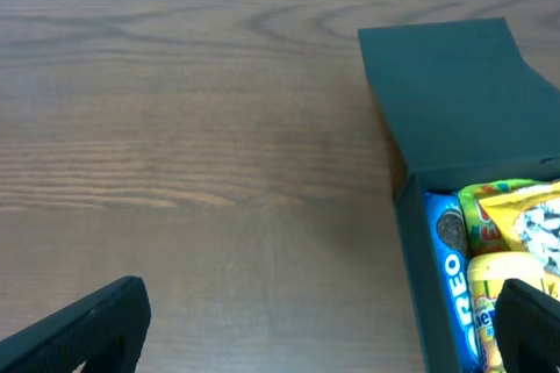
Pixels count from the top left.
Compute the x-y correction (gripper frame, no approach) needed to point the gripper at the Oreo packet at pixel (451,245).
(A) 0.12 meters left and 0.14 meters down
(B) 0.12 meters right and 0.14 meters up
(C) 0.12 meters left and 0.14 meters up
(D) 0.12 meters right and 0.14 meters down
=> D
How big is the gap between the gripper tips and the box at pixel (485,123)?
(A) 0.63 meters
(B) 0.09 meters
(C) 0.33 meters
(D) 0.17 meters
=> C
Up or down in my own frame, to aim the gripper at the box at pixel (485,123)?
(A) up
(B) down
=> B
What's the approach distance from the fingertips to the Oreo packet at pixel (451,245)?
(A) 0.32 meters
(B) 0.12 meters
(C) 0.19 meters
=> C
